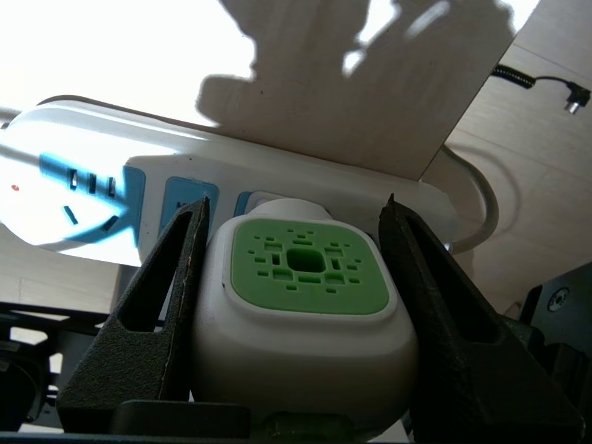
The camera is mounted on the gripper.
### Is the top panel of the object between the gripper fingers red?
No, it is not

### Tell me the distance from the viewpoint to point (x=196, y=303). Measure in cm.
About 8.5 cm.

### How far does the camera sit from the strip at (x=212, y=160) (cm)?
About 14.8 cm.

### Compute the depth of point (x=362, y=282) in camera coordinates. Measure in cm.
About 8.7 cm.

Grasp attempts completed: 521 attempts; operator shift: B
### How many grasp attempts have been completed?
A total of 521 grasp attempts have been completed.

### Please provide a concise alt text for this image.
A black gripper holds a white device with a green top beside a white power strip with blue sockets.

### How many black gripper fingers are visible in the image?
Two fingers

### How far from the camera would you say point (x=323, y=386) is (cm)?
About 7.4 cm.

